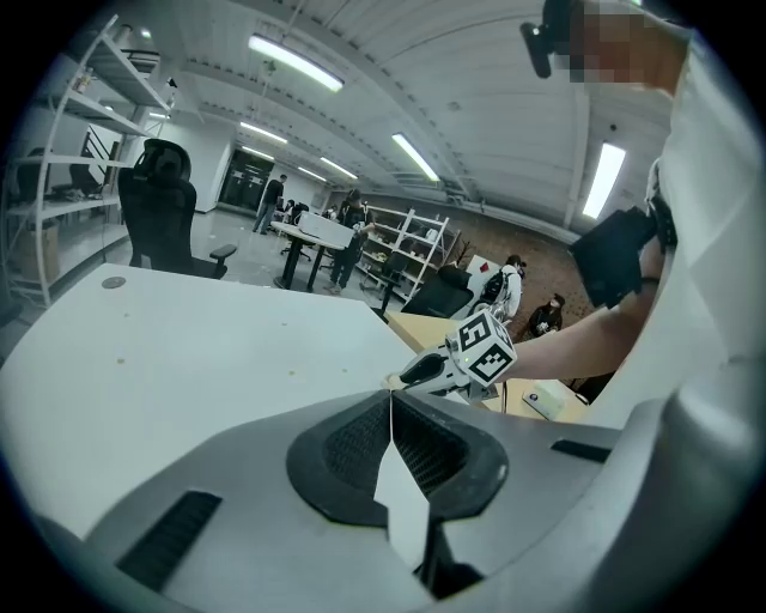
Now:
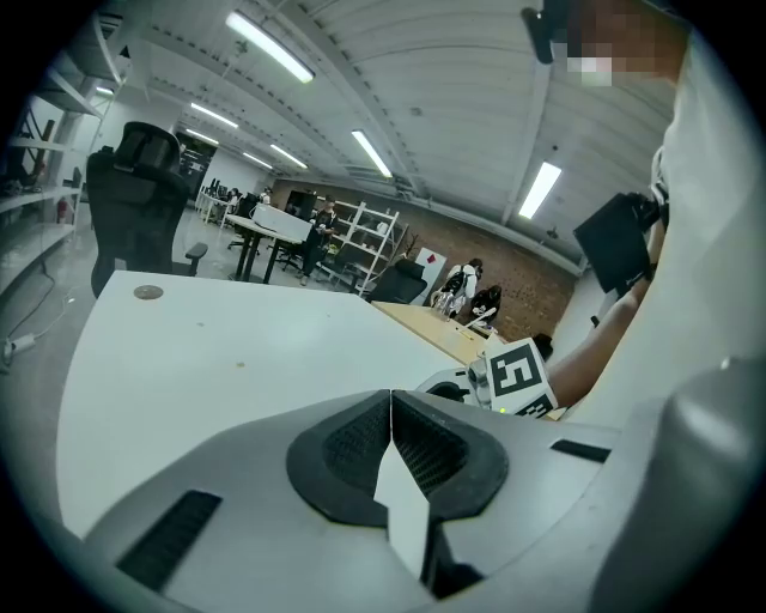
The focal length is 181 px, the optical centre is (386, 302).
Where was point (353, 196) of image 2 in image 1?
[403, 204]
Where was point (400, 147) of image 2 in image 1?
[445, 149]
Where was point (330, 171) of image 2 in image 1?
[381, 181]
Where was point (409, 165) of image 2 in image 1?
[457, 167]
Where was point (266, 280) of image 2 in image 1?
[308, 285]
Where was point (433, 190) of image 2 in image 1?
[486, 193]
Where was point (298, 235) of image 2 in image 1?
[340, 241]
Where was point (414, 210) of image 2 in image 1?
[467, 215]
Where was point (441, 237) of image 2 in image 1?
[496, 244]
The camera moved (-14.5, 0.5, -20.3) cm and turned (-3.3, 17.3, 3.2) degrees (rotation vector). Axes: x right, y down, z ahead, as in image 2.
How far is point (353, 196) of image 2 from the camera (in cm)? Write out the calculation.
Match in image 1: (403, 204)
Lens distortion: too large to triangulate
Depth by eye ≈ 474.0 cm
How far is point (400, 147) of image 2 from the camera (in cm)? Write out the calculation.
Match in image 1: (445, 149)
Lens distortion: too large to triangulate
Depth by eye ≈ 247.0 cm
